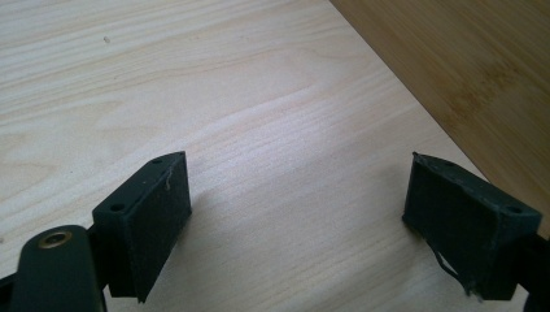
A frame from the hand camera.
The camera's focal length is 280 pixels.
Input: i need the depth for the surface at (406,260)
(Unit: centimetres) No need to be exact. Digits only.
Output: 9
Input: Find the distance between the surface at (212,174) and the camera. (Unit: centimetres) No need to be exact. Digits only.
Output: 11
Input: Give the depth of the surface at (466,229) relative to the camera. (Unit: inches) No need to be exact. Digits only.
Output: 3
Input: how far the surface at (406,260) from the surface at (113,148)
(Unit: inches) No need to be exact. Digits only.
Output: 5
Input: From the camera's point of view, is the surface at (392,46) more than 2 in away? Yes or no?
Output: yes
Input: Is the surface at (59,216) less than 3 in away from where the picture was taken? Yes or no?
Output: no
